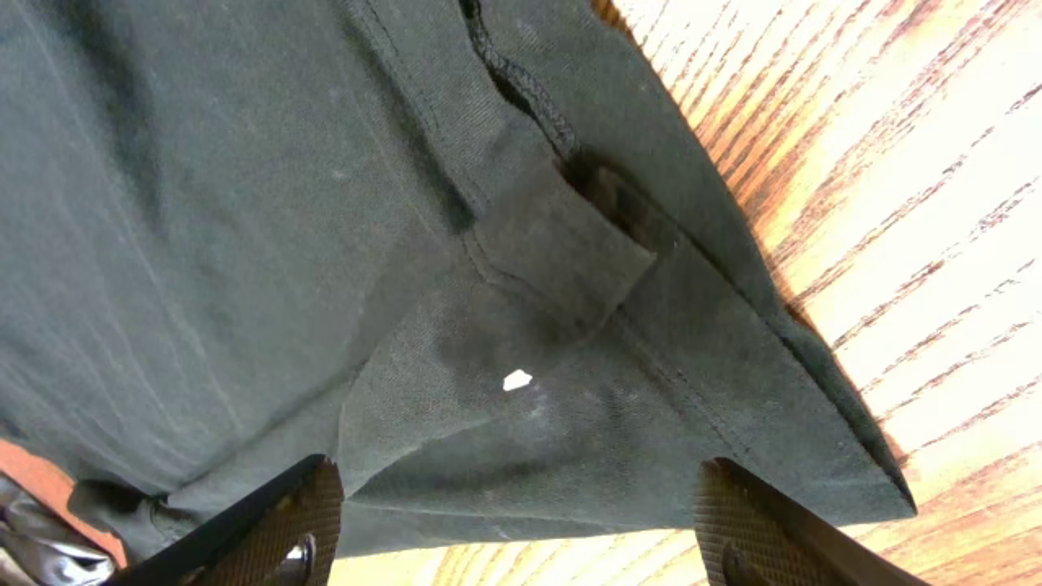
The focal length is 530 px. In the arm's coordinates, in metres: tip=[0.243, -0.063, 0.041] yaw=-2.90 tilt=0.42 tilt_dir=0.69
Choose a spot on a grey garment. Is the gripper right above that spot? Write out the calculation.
Grey garment: at (313, 243)
Spot straight below the gripper: (586, 335)
Error right in the picture ~ -0.089 m
Error up in the picture ~ 0.003 m
Picture right, in the arm's axes = (cos(yaw), sin(yaw)) = (cos(-2.90), sin(-2.90)) = (-0.971, -0.239)
Picture up, in the arm's axes = (-sin(yaw), cos(yaw)) = (0.239, -0.971)
Move = error right * picture right + error up * picture up = -0.089 * (-0.971, -0.239) + 0.003 * (0.239, -0.971) = (0.087, 0.018) m
Target = tip + move = (0.243, -0.063) + (0.087, 0.018) = (0.330, -0.045) m
Distance to move = sqrt(0.087**2 + 0.018**2) = 0.089 m
Lined up (within 0.02 m)? 0.089 >= 0.02, so no
